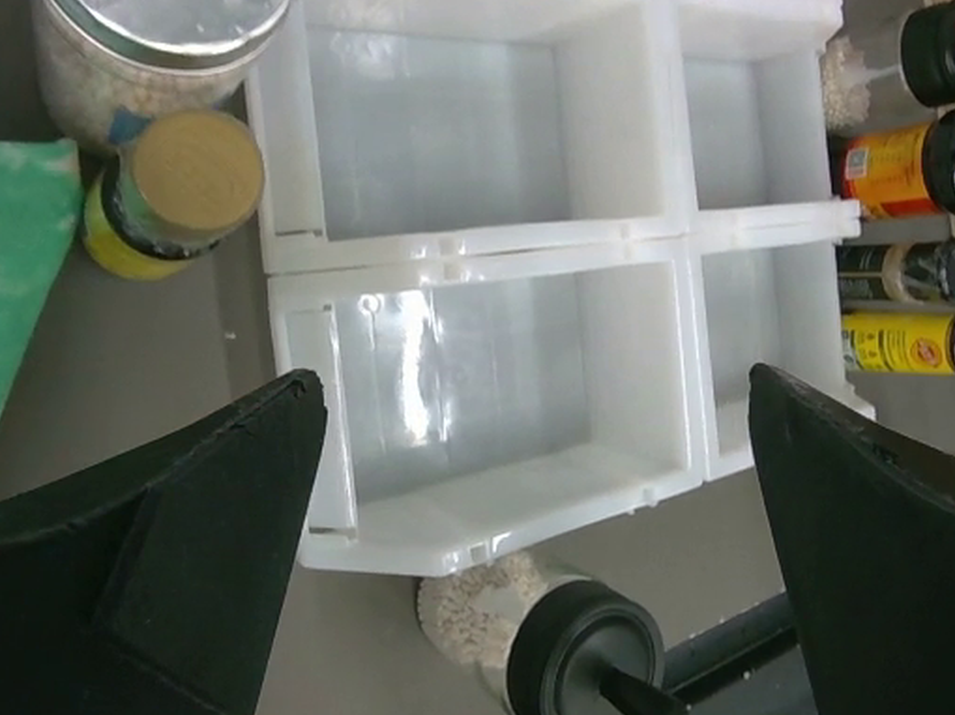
(1) What side-to-side motion aligns the claw with the green-white cloth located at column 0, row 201?
Solution: 16.5 centimeters left
(2) What is the remaining forward travel for the fingers to reach the green-white cloth?
Solution: 8.3 centimeters
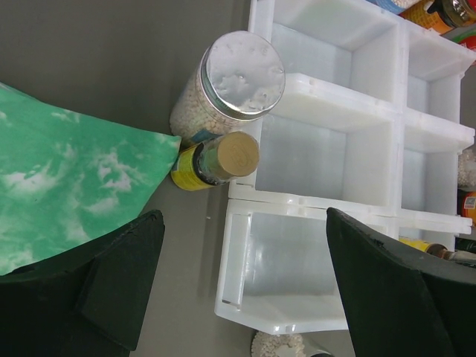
(3) What side-to-side motion aligns the claw with the green-white cloth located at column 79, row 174?
Solution: 14.0 centimeters left
(4) What is the remaining forward travel for the fingers to reach the green-white cloth?
Solution: 7.9 centimeters
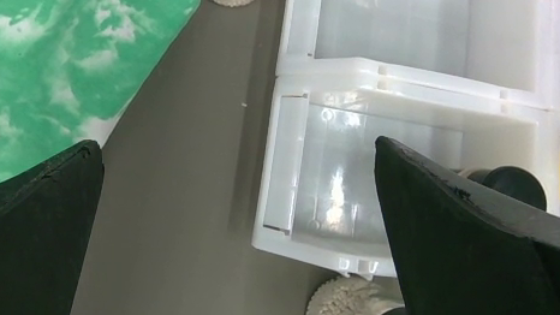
(5) What side-to-side motion aligns the claw with the green-white cloth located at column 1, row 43?
Solution: 15.6 centimeters left
(6) What is the remaining forward travel for the fingers to reach the green-white cloth?
Solution: 14.1 centimeters
